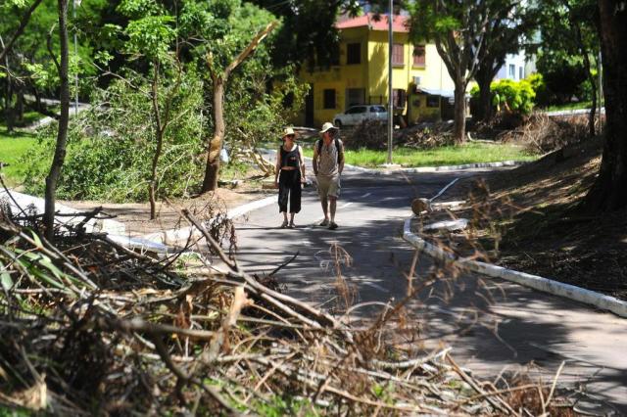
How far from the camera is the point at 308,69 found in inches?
2411

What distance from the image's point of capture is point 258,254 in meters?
12.1

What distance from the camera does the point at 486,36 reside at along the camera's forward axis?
40125mm

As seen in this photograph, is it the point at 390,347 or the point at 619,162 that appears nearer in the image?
the point at 390,347

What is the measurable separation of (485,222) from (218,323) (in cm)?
900

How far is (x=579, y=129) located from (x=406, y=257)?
2372 centimetres

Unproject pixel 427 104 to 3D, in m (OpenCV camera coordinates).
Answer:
(8.67, -7.92, 66.44)

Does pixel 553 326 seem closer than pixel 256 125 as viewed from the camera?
Yes

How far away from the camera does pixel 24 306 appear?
527 cm

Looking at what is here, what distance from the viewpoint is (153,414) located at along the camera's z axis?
153 inches

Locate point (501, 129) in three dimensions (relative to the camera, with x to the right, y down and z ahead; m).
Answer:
(9.15, -3.85, 42.66)

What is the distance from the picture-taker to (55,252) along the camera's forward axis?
18.6 feet

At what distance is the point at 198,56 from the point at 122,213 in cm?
580

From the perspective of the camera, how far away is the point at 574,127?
3400 centimetres

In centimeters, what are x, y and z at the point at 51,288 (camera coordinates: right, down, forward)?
(-163, 50, 544)

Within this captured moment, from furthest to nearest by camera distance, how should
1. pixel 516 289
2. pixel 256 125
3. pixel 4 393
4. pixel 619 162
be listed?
1. pixel 256 125
2. pixel 619 162
3. pixel 516 289
4. pixel 4 393

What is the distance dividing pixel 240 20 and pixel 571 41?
55.7 ft

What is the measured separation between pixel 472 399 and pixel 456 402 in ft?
0.33

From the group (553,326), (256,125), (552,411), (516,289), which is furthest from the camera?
(256,125)

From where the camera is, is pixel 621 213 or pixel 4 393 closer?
pixel 4 393

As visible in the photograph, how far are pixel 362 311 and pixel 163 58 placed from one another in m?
9.50

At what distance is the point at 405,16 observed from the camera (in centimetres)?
6888

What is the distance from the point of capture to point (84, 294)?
5094 mm
